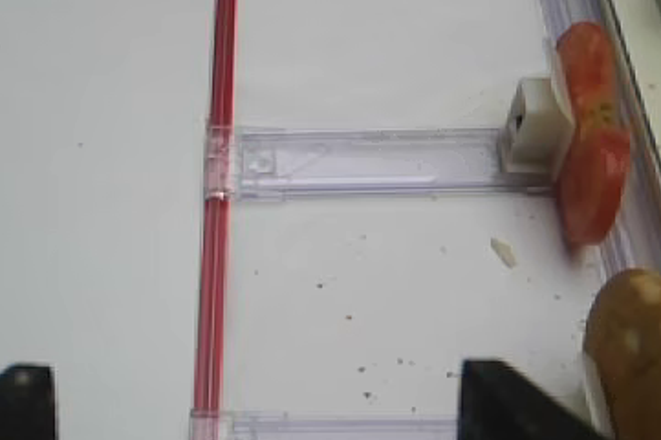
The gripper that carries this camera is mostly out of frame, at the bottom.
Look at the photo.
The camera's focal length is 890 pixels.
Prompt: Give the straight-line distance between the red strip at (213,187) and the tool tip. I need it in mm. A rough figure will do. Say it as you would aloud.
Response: Two hundred eighty-three millimetres

